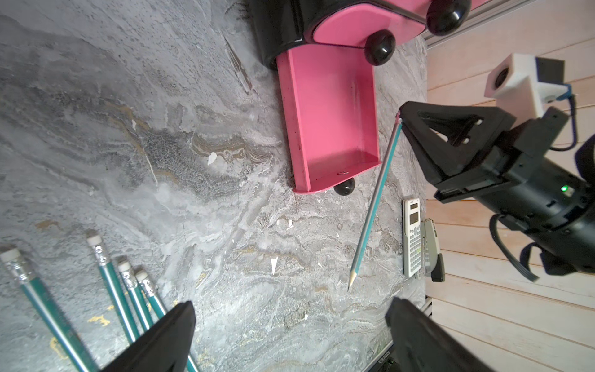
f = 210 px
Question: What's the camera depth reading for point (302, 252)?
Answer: Approx. 27.3 centimetres

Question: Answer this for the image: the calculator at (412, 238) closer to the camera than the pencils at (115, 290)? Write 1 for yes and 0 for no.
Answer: 0

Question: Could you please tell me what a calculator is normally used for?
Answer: Doing arithmetic

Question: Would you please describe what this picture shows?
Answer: A robot arm holds a teal pencil near an open pink drawer on a grey marbled surface, with more pencils lying nearby.

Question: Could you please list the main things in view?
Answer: Pencils, a pink drawer, a calculator, robot arm

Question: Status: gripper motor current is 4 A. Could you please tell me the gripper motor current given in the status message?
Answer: 4 A

